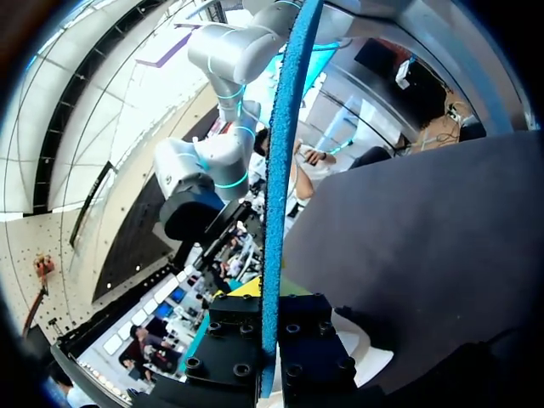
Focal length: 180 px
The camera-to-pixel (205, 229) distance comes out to 0.8 feet.
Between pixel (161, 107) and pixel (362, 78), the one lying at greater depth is pixel (161, 107).
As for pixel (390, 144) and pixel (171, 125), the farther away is pixel (171, 125).
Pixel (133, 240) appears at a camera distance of 16.4 feet.
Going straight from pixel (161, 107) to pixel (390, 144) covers 18.2 feet.
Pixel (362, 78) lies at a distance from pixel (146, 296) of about 25.3 feet.
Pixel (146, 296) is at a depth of 15.6 feet.
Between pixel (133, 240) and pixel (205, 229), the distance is 22.6 feet.
